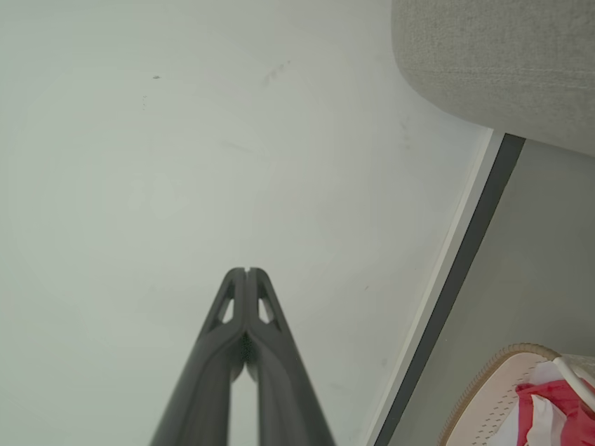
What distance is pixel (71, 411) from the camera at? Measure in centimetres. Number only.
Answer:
67.6
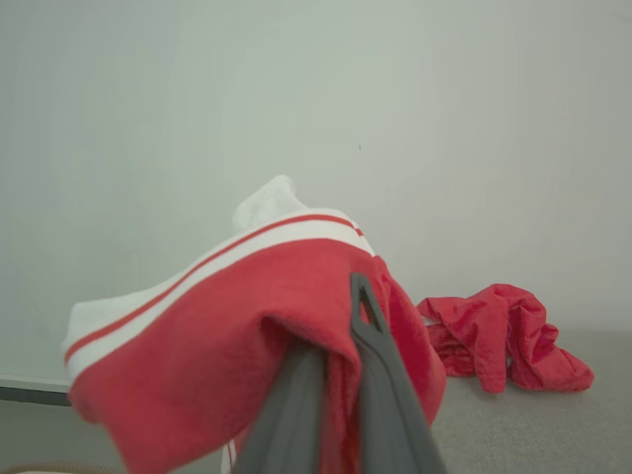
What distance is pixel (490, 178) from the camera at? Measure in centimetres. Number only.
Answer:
54.6
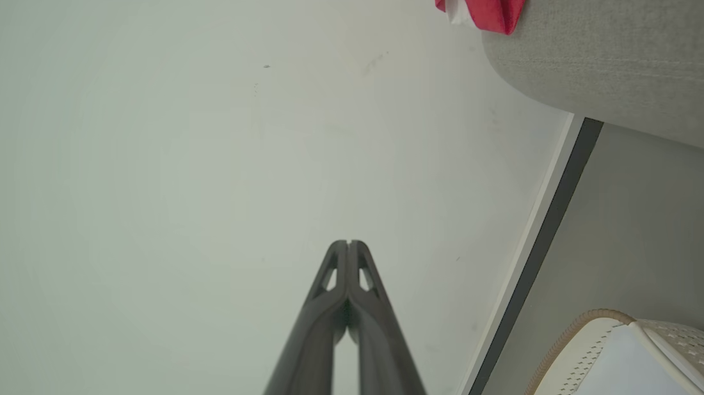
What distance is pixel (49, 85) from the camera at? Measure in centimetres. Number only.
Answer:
47.9
